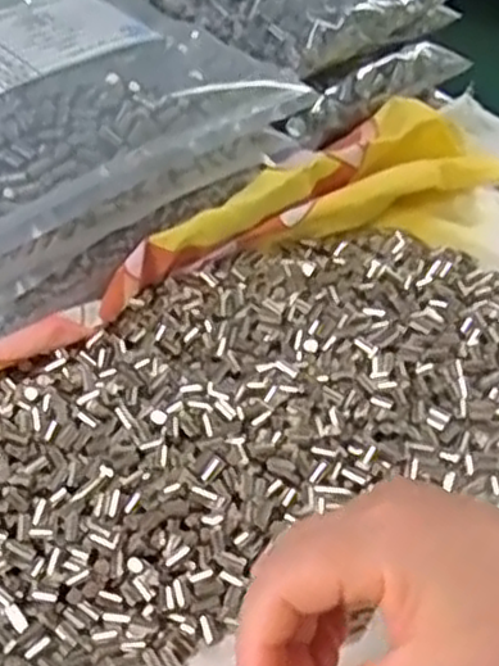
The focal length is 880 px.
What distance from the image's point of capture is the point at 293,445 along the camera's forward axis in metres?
0.38

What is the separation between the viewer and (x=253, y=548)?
1.148ft

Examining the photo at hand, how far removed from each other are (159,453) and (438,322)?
16.0 cm

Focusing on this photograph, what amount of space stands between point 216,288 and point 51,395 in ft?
0.35

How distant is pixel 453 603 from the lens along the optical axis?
24.6cm

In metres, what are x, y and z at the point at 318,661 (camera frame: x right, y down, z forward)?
(0.022, 0.105, 0.282)

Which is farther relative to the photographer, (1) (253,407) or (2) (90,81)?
(2) (90,81)

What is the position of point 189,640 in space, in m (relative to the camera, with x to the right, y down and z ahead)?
(-0.023, 0.117, 0.331)

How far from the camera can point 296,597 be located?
251mm

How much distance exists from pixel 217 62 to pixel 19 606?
0.931 feet

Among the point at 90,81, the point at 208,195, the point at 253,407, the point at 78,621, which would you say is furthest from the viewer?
the point at 208,195

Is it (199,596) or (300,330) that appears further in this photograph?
(300,330)

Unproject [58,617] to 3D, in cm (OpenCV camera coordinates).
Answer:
(-7.3, 10.9, 33.0)

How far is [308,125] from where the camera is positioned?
0.51 meters

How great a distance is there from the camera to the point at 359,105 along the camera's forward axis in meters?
0.53

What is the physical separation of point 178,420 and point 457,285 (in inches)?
6.83

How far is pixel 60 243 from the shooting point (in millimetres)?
416

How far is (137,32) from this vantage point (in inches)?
17.99

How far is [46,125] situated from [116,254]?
7.7 cm

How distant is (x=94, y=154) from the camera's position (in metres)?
0.40

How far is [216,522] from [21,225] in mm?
153

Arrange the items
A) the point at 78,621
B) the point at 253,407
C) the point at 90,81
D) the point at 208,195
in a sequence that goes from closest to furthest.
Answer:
the point at 78,621
the point at 253,407
the point at 90,81
the point at 208,195

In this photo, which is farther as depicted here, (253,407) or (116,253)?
(116,253)
